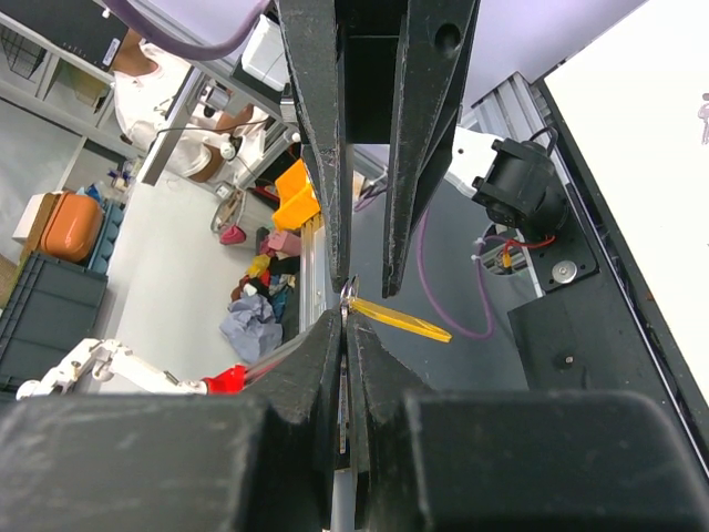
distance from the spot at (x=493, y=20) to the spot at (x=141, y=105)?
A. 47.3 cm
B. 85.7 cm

B. 85.7 cm

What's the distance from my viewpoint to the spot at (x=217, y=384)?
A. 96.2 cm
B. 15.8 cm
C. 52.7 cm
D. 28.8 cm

A. 96.2 cm

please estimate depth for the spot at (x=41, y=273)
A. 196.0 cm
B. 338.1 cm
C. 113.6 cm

A. 196.0 cm

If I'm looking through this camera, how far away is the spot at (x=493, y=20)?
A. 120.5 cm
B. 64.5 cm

B. 64.5 cm

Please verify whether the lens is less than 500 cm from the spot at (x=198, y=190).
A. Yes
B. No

A. Yes

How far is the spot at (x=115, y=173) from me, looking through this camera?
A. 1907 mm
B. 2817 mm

B. 2817 mm

